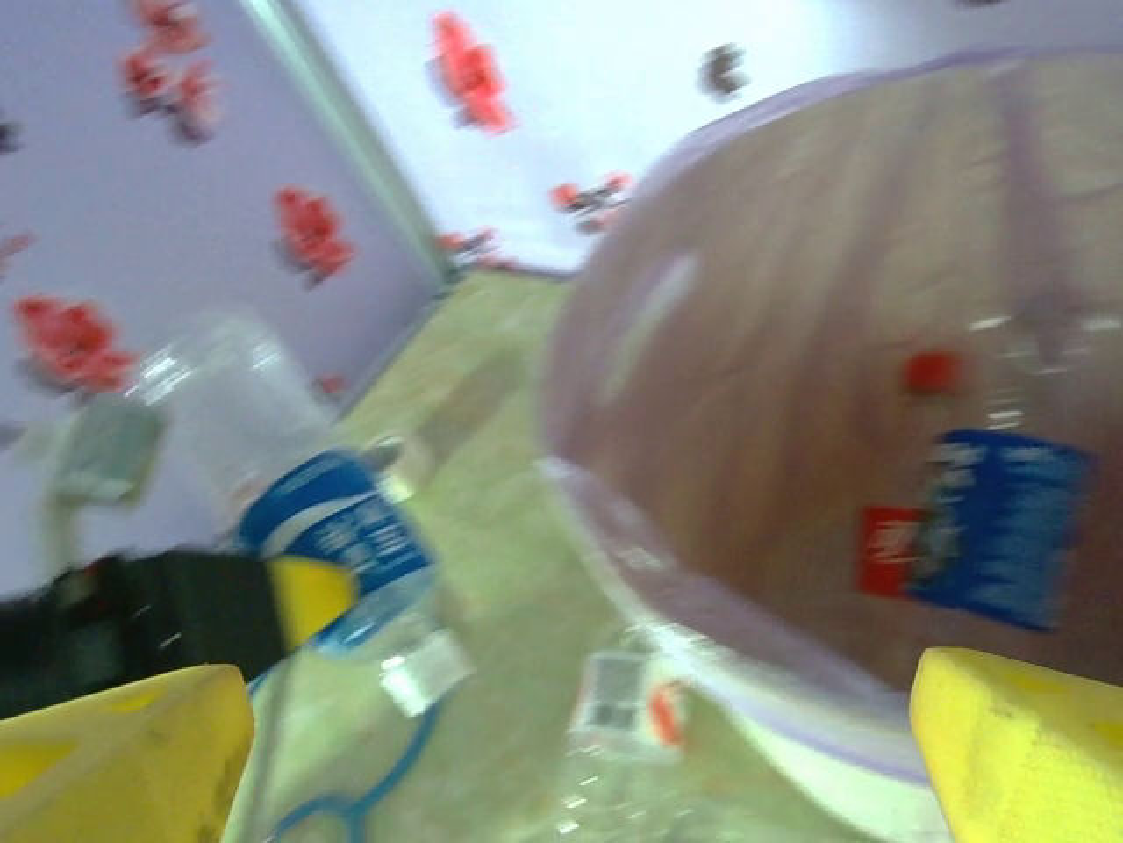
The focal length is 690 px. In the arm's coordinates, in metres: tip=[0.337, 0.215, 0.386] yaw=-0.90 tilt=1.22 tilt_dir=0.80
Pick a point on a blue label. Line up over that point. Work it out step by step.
Blue label: pixel (992, 529)
Where the gripper would land: below the picture
Error right in the picture ≈ 0.112 m
Error up in the picture ≈ 0.124 m
Picture right, in the arm's axes = (cos(yaw), sin(yaw)) = (cos(-0.90), sin(-0.90)) = (0.622, -0.783)
Picture up, in the arm's axes = (-sin(yaw), cos(yaw)) = (0.783, 0.622)
Move = error right × picture right + error up × picture up = 0.112 × (0.622, -0.783) + 0.124 × (0.783, 0.622) = (0.167, -0.011) m
Goal = tip + move = (0.337, 0.215) + (0.167, -0.011) = (0.504, 0.204) m
Distance to move = √(0.167² + (-0.011)²) = 0.167 m
Lined up before moving (within 0.02 m)? 0.167 ≥ 0.02, so no
